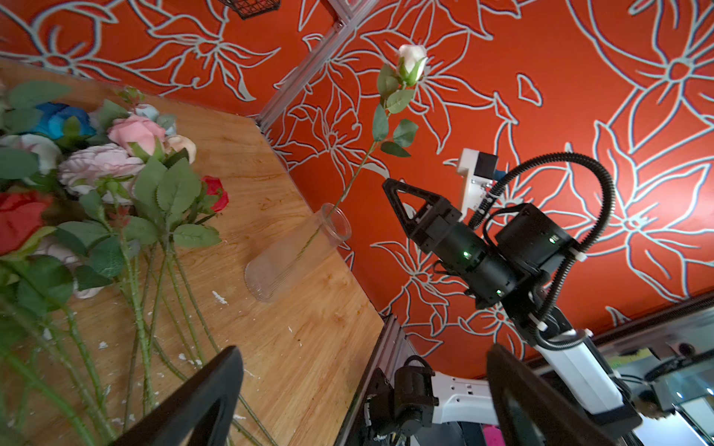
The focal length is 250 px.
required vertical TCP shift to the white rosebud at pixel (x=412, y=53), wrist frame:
0.118 m up
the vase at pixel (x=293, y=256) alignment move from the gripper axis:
0.112 m to the left; 0.161 m down
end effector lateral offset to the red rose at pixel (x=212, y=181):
0.261 m to the left
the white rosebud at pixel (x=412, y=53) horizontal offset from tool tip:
0.072 m to the right
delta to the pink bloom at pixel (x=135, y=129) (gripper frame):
0.290 m to the left; 0.036 m up; 0.276 m forward
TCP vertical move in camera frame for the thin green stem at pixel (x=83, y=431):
down
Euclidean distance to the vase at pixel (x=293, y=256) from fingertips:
0.349 m
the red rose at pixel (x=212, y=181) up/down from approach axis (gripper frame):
0.061 m down
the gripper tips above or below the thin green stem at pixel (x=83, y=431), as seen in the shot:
above
